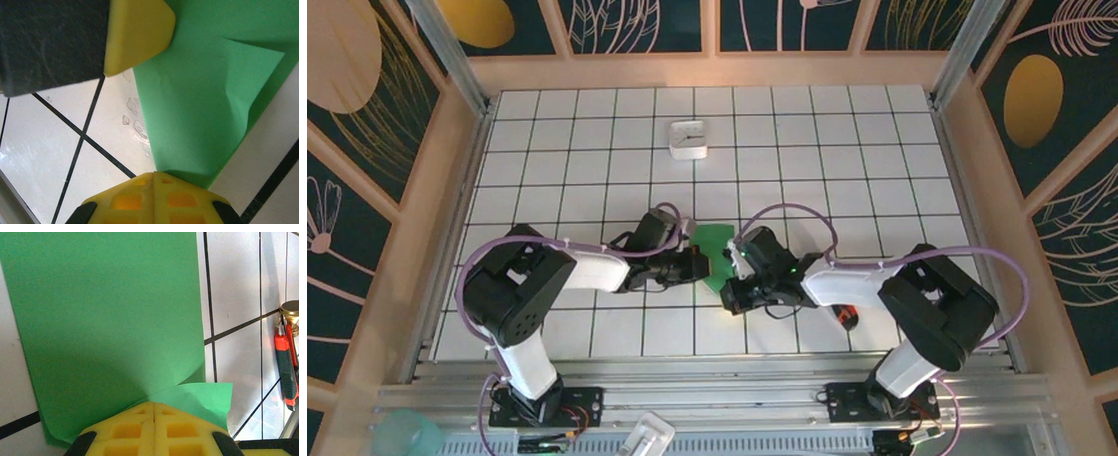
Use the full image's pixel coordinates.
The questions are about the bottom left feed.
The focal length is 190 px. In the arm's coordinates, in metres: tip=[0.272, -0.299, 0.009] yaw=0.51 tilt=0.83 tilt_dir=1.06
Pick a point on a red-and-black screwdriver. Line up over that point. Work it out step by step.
Red-and-black screwdriver: pixel (287, 372)
Going straight down, the gripper lands at: (147, 410)
Gap right in the image ≈ 0.239 m
Gap up in the image ≈ -0.013 m, after correcting for the viewing angle (in raw pixels, the point is above the landing spot)
Image right, in the arm's axes = (cos(yaw), sin(yaw)) = (cos(0.51), sin(0.51)) = (0.873, 0.488)
Image up, in the arm's axes = (-sin(yaw), cos(yaw)) = (-0.488, 0.873)
Move = gap right × image right + gap up × image up = 0.239 × (0.873, 0.488) + (-0.013) × (-0.488, 0.873) = (0.215, 0.105) m
Goal = tip + move = (0.272, -0.299) + (0.215, 0.105) = (0.487, -0.194) m
Distance to move = √(0.215² + 0.105²) = 0.239 m
Lined up to begin with (within 0.02 m)? 0.239 ≥ 0.02, so no
